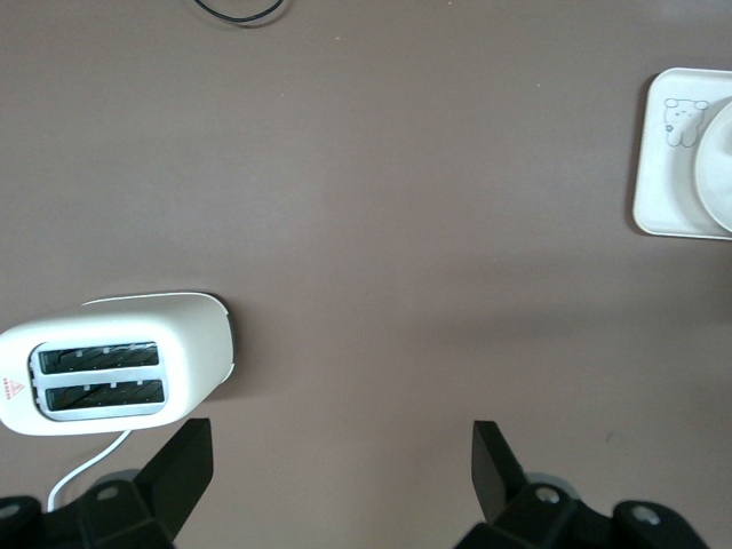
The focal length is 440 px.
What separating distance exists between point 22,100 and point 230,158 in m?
0.287

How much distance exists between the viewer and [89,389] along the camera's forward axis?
1.755ft

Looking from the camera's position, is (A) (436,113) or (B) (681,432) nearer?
(A) (436,113)

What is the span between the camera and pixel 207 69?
587 millimetres

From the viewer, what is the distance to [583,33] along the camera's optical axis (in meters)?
0.586

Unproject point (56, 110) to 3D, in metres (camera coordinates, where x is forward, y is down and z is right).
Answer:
(0.592, -0.228, -0.422)

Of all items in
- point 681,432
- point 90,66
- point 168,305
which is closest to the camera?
point 168,305

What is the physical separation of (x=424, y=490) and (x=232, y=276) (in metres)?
0.421

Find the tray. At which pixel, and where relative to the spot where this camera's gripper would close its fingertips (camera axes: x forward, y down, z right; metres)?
[676, 182], offset (0.439, -0.195, 0.432)

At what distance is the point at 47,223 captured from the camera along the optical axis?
0.609 m

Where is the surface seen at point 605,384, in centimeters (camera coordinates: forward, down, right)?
(64.0, 15.3, 34.3)

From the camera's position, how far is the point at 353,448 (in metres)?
0.648

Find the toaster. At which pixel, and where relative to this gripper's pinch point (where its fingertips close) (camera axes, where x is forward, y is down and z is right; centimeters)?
(116,371), offset (34.1, 4.3, -28.1)

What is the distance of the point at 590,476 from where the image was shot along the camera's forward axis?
25.81 inches

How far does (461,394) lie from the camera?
0.640 m

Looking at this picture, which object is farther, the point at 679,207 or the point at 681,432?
the point at 681,432

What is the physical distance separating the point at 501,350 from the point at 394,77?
15.98 inches

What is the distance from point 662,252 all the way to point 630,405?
226mm

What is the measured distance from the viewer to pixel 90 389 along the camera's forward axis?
0.537 meters
